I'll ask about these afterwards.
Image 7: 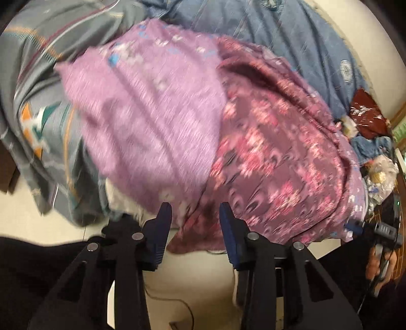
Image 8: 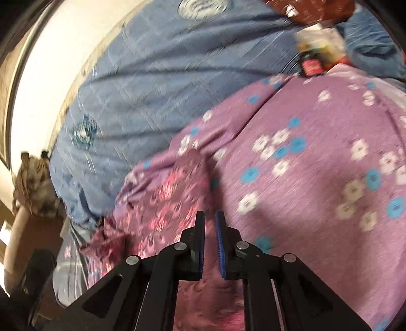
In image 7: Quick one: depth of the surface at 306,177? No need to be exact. Depth: 8in.
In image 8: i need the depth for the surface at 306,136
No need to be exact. That's 7in.
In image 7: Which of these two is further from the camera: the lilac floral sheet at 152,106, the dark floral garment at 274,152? The dark floral garment is further away.
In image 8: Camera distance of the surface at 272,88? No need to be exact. That's 11in.
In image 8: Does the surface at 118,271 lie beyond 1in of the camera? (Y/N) Y.
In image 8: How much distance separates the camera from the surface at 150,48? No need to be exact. 11in from the camera.
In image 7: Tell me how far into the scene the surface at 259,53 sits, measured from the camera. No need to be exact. That's 16in.
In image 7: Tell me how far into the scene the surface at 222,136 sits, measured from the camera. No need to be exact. Around 6in.
